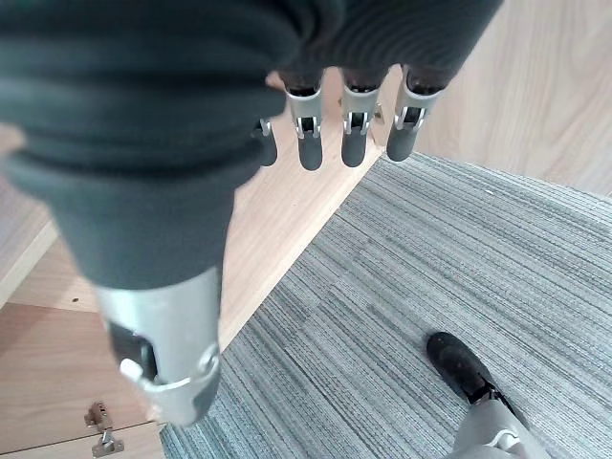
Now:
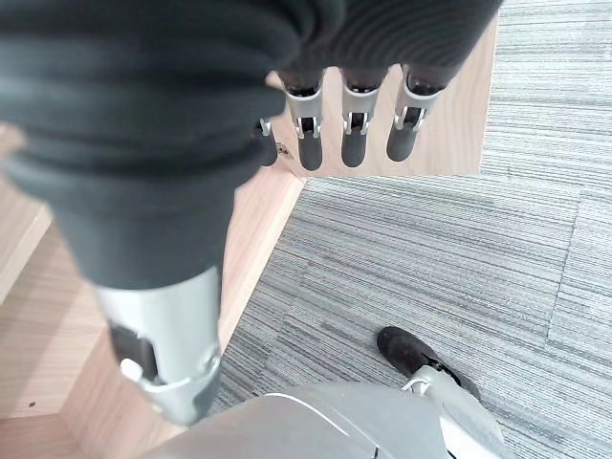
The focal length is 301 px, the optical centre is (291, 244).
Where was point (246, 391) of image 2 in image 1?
[277, 346]
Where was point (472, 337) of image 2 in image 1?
[538, 371]
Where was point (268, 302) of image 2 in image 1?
[316, 267]
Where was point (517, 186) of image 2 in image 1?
out of view
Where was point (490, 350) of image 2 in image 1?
[554, 390]
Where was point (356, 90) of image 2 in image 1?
on the gripper
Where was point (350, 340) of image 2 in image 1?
[396, 332]
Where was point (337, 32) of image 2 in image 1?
on the gripper
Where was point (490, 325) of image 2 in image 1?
[562, 365]
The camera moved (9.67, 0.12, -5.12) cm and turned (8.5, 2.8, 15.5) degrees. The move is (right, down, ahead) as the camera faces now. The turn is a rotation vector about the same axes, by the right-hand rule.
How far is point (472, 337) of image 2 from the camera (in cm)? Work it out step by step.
Same point in image 1: (538, 371)
Lens distortion: small
Without the rotation = (538, 371) rotated by (-8.5, -2.8, -15.5) degrees = (559, 348)
Disparity in x = 559 − 472 = 87 px
Pixels from centre = 559 − 291 = 268 px
Depth = (focal length × move right − pixels from centre × move ahead) / disparity = (301 × 9.67 − 268 × (-5.12)) / 87 = (2910.67 − (-1372.16)) / 87 = 4282.83 / 87 = 49.2 cm
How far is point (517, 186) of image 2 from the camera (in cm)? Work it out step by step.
Same point in image 1: out of view, so can't triangulate
Depth by eye ≈ 49.9 cm
